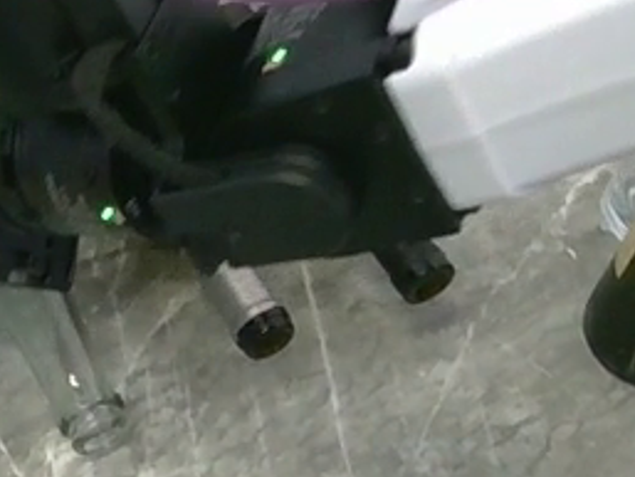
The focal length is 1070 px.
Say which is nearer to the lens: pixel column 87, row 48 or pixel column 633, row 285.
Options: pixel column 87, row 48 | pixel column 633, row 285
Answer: pixel column 87, row 48
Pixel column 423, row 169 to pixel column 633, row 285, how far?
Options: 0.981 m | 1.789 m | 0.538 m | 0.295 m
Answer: 0.295 m
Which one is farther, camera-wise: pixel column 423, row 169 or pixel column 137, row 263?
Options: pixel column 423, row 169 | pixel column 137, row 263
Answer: pixel column 137, row 263
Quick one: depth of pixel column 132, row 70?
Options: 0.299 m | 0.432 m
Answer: 0.299 m
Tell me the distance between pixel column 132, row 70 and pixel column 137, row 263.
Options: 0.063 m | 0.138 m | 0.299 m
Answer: 0.299 m
